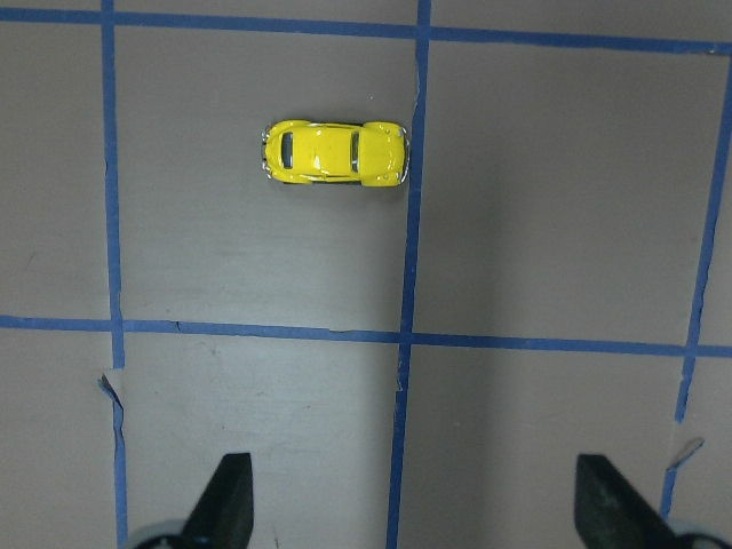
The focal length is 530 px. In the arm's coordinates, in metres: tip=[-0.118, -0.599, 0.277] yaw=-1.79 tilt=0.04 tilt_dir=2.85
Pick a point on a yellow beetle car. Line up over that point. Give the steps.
Yellow beetle car: pixel (334, 151)
Spot straight below the gripper: (385, 295)
Offset right in the image ≈ -0.038 m
Offset up in the image ≈ 0.114 m
Image right, in the arm's axes = (cos(yaw), sin(yaw)) = (cos(-1.79), sin(-1.79)) = (-0.217, -0.976)
Image up, in the arm's axes = (-sin(yaw), cos(yaw)) = (0.976, -0.217)
Move = offset right · image right + offset up · image up = -0.038 · (-0.217, -0.976) + 0.114 · (0.976, -0.217) = (0.120, 0.012) m
Target = tip + move = (-0.118, -0.599) + (0.120, 0.012) = (0.002, -0.587) m
Length of the move = √(0.120² + 0.012²) = 0.121 m
Lined up before moving (within 0.02 m)? 0.121 ≥ 0.02, so no
